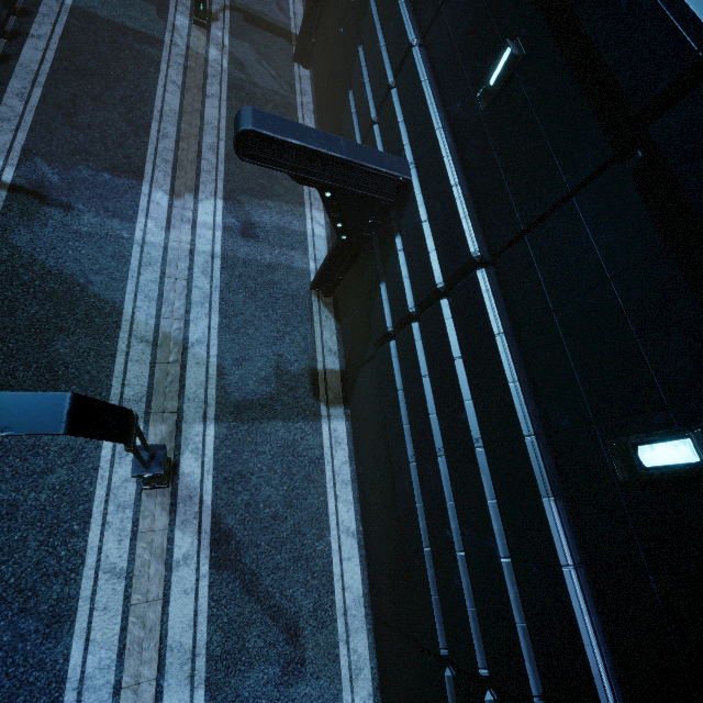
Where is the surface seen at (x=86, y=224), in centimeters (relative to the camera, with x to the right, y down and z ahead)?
(-699, -334, 927)

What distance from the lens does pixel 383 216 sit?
840cm

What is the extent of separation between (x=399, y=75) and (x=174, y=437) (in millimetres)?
10076

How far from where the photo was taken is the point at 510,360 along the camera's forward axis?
5059 mm

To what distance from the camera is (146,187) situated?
10.4 meters

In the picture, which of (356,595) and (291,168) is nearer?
(291,168)

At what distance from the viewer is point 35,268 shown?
8367 millimetres

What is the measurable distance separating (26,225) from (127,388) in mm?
4860

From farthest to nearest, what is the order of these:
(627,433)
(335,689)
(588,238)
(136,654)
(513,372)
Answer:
(335,689)
(136,654)
(513,372)
(588,238)
(627,433)

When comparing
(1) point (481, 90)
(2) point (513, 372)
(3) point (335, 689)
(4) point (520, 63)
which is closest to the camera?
(2) point (513, 372)

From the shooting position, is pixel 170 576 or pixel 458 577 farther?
pixel 170 576

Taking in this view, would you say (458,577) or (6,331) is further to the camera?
(6,331)

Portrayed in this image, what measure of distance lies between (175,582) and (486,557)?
6.19 meters

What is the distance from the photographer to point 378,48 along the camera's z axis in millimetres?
9516

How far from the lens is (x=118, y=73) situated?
11.6 meters

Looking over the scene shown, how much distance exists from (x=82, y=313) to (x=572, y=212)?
33.1 feet

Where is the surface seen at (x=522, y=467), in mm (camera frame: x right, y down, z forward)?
(2278, 1545, 4688)

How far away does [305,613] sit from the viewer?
7906 millimetres

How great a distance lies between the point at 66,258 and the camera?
8.73m

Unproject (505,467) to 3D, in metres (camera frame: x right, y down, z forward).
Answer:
(2.16, 1.62, 4.93)

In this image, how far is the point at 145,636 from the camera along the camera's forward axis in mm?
6684

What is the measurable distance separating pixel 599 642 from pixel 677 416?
261 centimetres

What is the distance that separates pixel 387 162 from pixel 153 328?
6.91 meters
